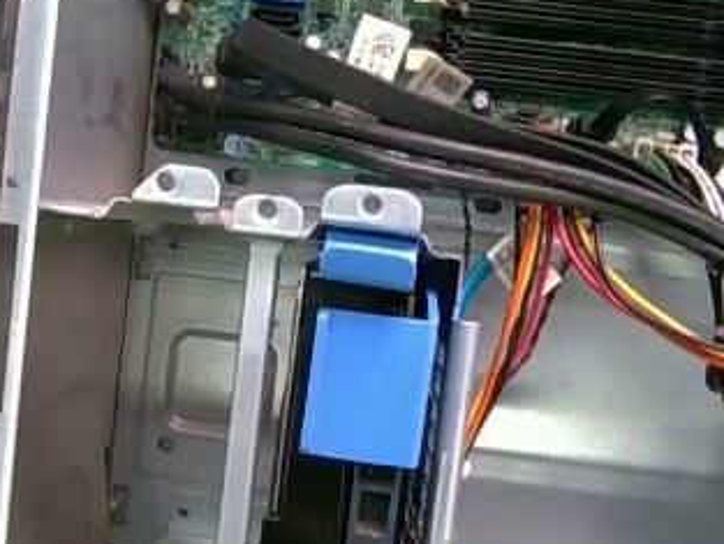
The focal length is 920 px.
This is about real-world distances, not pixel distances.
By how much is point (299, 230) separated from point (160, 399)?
17.6 cm

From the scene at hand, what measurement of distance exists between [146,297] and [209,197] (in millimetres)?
166

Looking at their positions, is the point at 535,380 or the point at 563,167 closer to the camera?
the point at 563,167

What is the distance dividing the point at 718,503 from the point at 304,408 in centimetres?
21.2

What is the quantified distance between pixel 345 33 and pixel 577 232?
0.348ft

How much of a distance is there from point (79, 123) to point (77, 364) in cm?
7.2

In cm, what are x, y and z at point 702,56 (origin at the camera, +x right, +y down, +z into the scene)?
(10.6, -6.7, 29.1)

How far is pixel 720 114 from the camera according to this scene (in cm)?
28.9

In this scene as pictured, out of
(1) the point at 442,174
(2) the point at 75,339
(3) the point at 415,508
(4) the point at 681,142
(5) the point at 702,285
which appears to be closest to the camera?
(3) the point at 415,508

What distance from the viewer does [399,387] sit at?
6.26 inches

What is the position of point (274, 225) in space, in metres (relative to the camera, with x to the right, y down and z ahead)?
(-0.015, -0.008, 0.158)

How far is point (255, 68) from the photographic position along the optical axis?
0.785ft

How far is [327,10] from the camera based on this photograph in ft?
0.966

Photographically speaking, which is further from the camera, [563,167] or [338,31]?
[338,31]

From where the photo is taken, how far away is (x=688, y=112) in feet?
0.932

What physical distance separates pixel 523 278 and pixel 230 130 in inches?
3.47

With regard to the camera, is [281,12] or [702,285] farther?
[702,285]

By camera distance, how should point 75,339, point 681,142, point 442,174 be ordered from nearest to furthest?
1. point 442,174
2. point 75,339
3. point 681,142

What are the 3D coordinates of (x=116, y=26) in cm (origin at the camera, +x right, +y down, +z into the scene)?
(-6.9, -6.9, 25.7)

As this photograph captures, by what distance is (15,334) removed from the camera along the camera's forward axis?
15.1 cm

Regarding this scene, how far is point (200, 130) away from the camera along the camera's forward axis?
0.292 metres

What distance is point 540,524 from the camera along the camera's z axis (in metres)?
0.318

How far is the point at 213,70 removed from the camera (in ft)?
0.974
